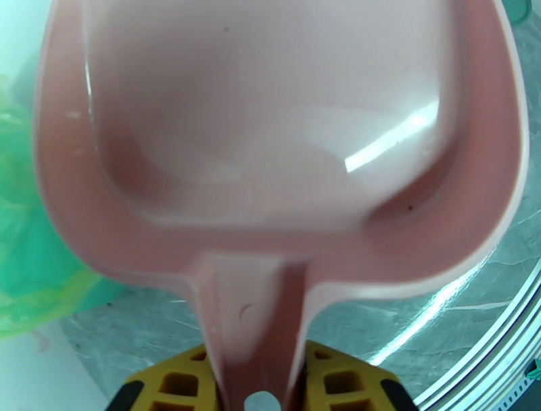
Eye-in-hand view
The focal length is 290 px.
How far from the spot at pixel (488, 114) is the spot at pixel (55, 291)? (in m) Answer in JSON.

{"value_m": 0.289}

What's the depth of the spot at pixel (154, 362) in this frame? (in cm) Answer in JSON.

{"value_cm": 32.9}

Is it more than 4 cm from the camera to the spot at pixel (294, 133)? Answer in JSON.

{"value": true}

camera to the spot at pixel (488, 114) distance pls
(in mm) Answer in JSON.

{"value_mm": 50}

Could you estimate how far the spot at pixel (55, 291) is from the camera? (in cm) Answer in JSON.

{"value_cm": 18.6}

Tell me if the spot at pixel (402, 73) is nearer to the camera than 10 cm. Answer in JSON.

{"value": true}

